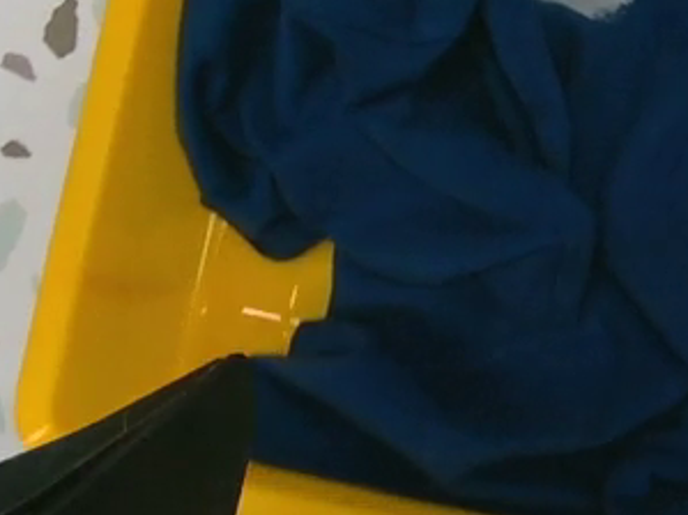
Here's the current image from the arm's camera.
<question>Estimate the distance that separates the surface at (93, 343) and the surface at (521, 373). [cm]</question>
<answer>11.5 cm</answer>
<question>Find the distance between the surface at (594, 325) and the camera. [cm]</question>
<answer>24.0 cm</answer>
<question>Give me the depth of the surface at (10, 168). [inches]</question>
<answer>12.8 in</answer>
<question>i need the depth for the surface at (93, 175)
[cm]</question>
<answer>24.6 cm</answer>
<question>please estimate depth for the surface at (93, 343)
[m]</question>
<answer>0.257 m</answer>
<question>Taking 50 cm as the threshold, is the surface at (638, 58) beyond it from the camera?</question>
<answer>no</answer>
